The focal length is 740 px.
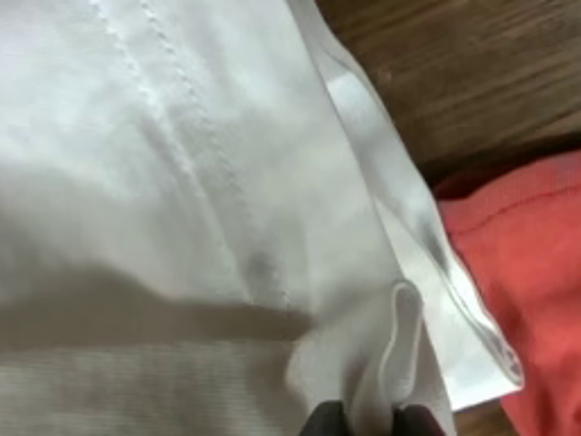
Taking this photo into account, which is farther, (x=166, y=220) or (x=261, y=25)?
(x=166, y=220)

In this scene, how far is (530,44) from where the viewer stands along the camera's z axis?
132 mm

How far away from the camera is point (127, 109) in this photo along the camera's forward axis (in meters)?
0.130

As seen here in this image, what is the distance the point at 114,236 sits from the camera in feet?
0.473

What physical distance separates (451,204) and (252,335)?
48 mm

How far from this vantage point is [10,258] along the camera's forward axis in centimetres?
14.6

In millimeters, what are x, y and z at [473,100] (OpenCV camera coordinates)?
(36, -23, 138)

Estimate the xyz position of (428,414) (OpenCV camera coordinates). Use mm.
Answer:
(16, 23, 87)

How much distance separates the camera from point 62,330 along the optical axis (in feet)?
0.502

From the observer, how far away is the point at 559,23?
129 mm

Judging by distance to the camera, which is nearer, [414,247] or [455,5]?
[455,5]

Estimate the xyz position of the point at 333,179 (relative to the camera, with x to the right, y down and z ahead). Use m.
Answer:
(0.008, -0.007, 0.131)

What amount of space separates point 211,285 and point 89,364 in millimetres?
30

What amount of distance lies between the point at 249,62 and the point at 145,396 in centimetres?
7.3

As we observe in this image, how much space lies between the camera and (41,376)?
156mm

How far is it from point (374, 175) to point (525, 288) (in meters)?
0.050

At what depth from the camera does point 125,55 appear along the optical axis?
0.408 ft

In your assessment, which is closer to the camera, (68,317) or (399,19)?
(399,19)

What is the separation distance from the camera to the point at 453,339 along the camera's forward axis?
16.6 cm

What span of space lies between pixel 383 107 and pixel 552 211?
46 millimetres

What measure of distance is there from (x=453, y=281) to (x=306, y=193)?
0.143 ft
